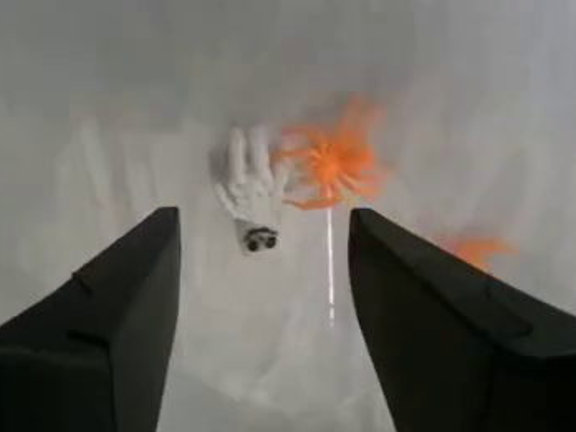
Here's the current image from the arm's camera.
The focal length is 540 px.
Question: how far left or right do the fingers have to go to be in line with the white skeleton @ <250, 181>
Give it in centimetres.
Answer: 0.4 centimetres to the left

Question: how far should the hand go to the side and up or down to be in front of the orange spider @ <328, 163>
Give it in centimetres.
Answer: 1.6 centimetres to the right / 0.2 centimetres up

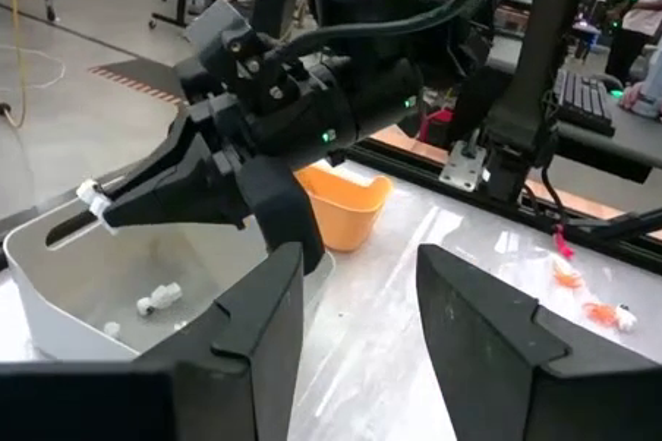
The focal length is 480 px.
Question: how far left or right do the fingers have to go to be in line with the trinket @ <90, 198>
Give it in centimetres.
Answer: 14.4 centimetres to the left

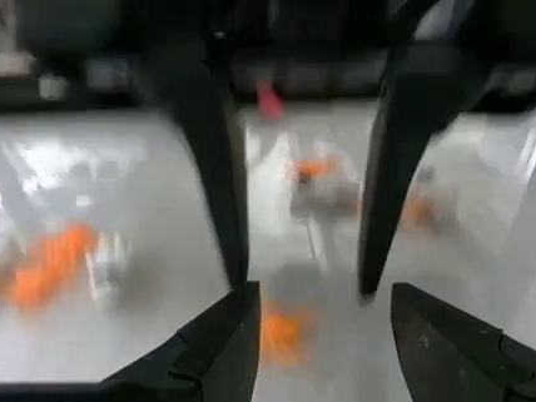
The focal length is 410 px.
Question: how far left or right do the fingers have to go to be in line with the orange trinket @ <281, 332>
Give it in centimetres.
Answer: 1.3 centimetres to the left

